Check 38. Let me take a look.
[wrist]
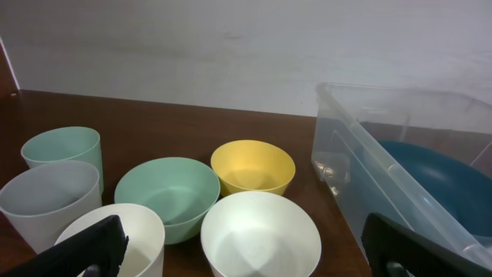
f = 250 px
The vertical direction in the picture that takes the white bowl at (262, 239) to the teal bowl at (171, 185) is up.
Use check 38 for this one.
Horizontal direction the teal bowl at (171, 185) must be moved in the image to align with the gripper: right.
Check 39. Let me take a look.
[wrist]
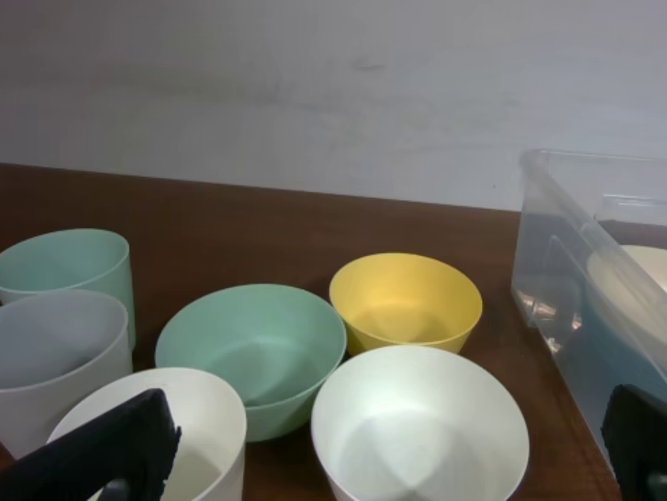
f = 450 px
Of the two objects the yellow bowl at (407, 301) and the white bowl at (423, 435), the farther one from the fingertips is the yellow bowl.
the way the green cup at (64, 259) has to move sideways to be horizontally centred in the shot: right.
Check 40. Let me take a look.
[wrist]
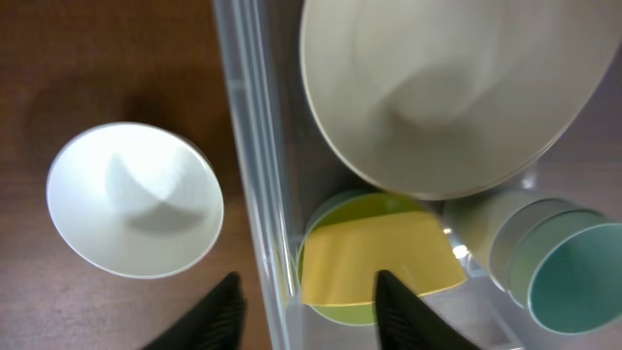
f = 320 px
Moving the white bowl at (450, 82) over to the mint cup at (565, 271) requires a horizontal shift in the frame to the right.
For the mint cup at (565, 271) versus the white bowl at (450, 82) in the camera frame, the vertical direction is down.
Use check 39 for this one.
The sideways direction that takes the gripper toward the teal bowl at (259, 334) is left.
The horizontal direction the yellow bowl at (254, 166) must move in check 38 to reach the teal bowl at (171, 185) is left.
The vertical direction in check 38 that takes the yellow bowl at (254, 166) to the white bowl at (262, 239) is down.
